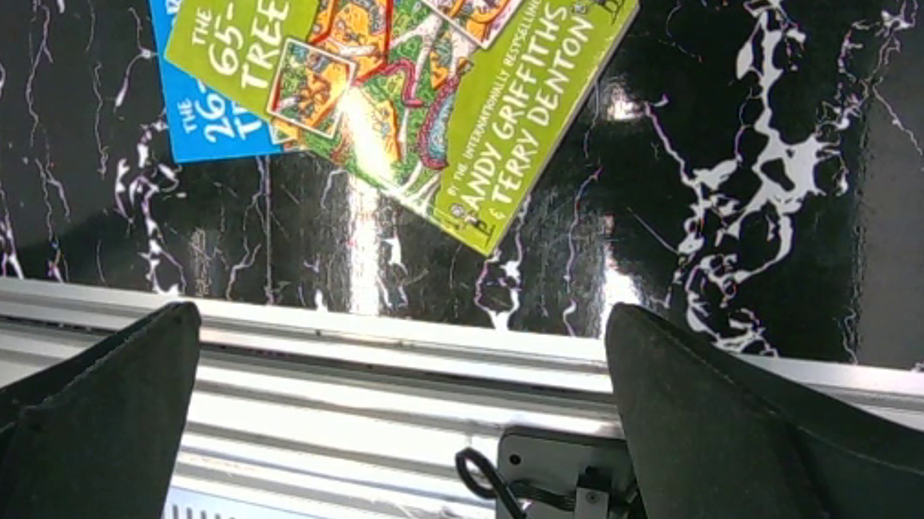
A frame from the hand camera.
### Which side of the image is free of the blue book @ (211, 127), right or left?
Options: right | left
right

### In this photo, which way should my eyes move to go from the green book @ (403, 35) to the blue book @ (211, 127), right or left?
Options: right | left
left

